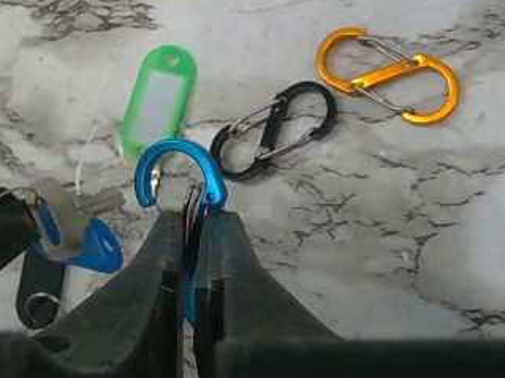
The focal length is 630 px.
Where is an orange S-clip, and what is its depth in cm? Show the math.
Location: (406, 64)
Endpoints: (320, 44), (454, 105)
Size in pixels = √((454 − 320)² + (105 − 44)²) = 147 px
Actual size ≈ 5.1 cm
Depth = focal length × actual size / size in pixels = 630 × 5.1 / 147 = 21.9 cm
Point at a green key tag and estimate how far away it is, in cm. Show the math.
Location: (163, 87)
Endpoints: (131, 94), (184, 111)
Size in pixels = √((184 − 131)² + (111 − 94)²) = 56 px
Actual size ≈ 2.3 cm
Depth = focal length × actual size / size in pixels = 630 × 2.3 / 56 = 25.9 cm
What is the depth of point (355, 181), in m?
0.22
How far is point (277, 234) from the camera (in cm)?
22.7
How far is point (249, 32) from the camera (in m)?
0.24
